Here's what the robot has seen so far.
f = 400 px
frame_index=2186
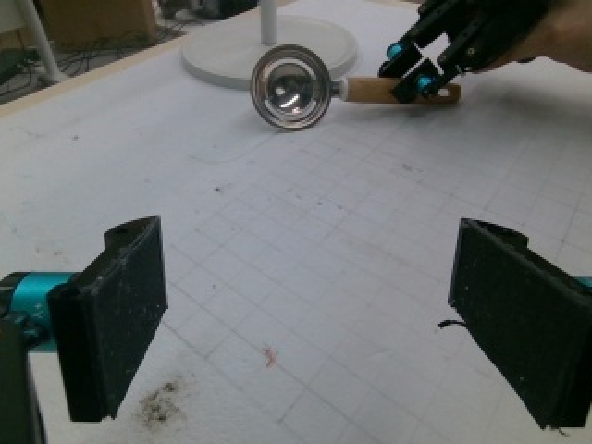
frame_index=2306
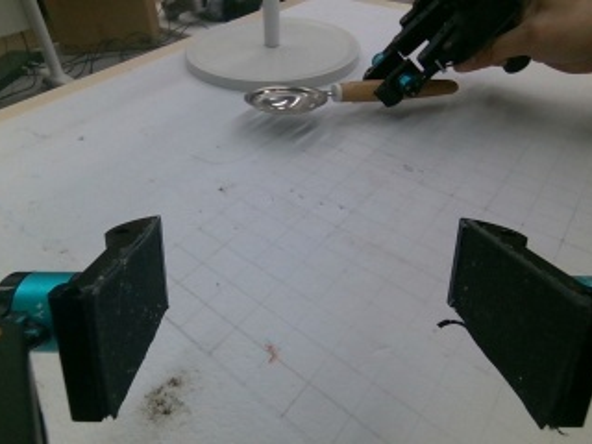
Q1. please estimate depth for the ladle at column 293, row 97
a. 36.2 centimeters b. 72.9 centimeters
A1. a

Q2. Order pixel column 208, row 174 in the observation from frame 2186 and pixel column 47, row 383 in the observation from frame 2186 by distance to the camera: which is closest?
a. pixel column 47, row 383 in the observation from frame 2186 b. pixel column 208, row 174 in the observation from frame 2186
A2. a

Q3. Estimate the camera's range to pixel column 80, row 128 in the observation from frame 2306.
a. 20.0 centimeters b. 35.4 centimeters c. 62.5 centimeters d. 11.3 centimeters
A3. b

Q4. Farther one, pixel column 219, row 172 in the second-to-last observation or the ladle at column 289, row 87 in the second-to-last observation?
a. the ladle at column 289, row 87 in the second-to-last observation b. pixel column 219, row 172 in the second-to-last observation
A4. a

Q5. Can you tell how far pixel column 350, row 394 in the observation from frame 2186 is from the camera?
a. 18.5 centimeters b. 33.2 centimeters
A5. a

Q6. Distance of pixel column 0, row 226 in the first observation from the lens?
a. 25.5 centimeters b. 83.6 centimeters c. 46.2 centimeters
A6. a

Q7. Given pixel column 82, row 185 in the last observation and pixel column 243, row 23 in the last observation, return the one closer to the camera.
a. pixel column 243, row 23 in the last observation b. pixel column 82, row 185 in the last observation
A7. b

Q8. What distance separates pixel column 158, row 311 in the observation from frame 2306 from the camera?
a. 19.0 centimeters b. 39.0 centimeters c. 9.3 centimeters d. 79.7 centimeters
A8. c

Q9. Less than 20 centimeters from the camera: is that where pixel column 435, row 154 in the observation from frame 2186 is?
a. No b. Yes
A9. a

